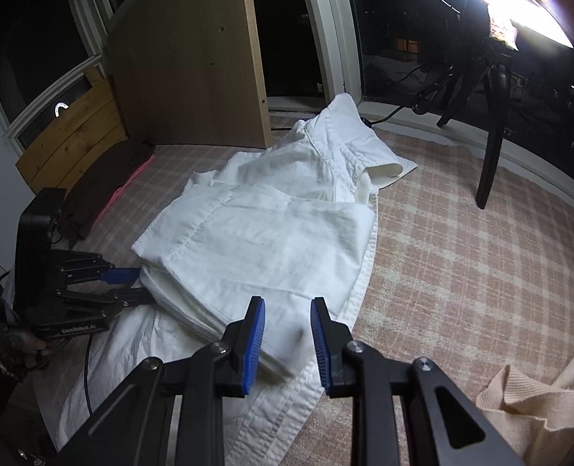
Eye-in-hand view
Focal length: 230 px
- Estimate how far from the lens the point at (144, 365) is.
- 6.0 cm
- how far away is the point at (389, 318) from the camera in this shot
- 16.3 cm
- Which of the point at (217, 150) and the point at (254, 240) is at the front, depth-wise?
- the point at (254, 240)
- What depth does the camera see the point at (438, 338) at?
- 14.1 cm
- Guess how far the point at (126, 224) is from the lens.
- 32.1 cm
